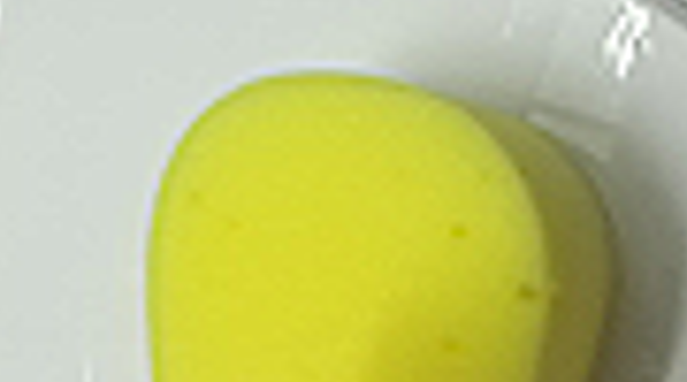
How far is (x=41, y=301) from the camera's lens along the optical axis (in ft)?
1.070

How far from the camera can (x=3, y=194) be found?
0.340 meters

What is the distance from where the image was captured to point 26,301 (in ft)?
1.094

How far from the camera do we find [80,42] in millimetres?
307

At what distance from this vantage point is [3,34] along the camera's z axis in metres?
0.337

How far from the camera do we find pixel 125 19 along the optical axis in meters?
0.289

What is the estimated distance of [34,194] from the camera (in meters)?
0.327
